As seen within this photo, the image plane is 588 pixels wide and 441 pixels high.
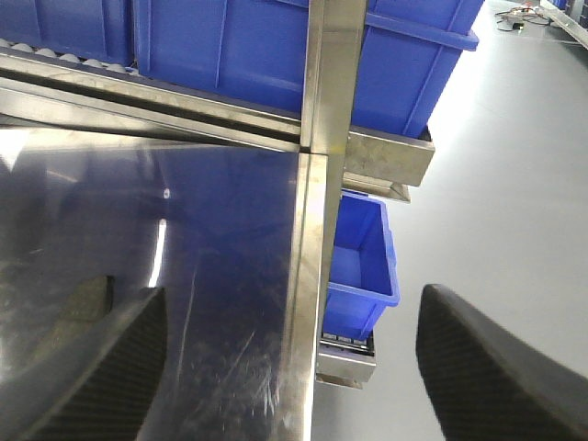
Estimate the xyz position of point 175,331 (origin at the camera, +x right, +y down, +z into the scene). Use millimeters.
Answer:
(-99, 105, 382)

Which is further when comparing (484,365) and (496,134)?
(496,134)

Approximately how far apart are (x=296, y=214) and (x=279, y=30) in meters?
0.27

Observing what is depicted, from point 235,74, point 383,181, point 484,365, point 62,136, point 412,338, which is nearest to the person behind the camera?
point 484,365

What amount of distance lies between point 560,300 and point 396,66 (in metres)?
1.20

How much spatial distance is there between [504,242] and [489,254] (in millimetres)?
100

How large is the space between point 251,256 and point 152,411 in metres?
0.17

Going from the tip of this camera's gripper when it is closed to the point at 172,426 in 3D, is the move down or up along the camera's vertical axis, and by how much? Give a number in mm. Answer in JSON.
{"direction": "down", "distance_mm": 125}

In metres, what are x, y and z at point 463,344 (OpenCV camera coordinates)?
(0.035, 0.029, 0.094)

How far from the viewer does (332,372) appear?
3.436 feet

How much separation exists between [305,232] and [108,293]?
0.20 meters

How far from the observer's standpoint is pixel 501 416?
0.262 ft

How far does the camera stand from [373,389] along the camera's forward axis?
1.19 metres

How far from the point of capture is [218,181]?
55.5cm

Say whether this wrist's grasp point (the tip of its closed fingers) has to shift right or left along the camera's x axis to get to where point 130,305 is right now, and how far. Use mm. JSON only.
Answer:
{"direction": "left", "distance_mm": 39}

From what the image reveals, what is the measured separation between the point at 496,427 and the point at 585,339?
1.57m

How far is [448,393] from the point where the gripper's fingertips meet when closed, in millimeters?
41

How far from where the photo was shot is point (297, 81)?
669mm

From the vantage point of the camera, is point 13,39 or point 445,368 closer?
point 445,368

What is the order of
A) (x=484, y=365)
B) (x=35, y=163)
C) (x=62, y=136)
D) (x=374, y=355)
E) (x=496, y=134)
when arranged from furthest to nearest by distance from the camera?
(x=496, y=134), (x=374, y=355), (x=62, y=136), (x=35, y=163), (x=484, y=365)

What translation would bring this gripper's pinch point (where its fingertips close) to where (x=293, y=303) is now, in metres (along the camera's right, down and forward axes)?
(0.000, 0.059, 0.293)

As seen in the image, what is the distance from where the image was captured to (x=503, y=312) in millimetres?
1426

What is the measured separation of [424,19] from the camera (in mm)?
605

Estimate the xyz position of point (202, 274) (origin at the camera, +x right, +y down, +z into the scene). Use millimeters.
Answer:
(-86, 65, 434)

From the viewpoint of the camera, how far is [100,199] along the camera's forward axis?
0.51 meters

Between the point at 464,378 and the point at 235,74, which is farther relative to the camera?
the point at 235,74

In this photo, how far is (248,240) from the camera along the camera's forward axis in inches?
18.69
